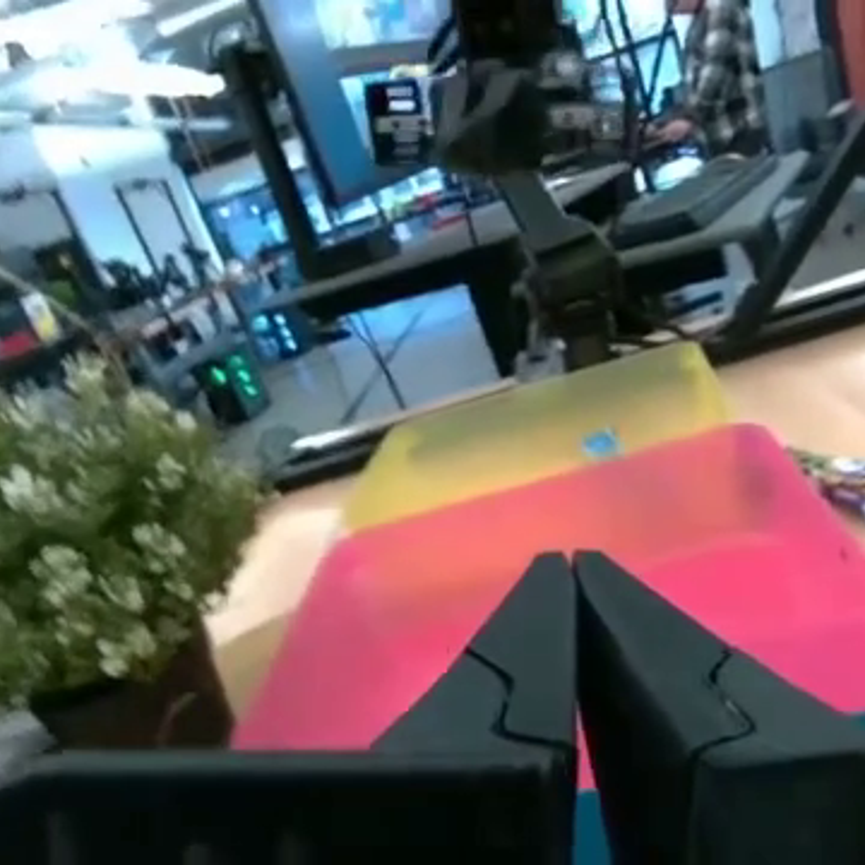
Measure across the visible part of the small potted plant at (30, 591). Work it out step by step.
True span ≈ 15.1 cm
Edges: (25, 394), (34, 713)
Span in pixels = √((34 − 25)² + (713 − 394)²) = 319 px
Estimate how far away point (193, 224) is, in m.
4.68
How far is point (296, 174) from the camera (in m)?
1.29
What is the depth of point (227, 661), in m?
0.53
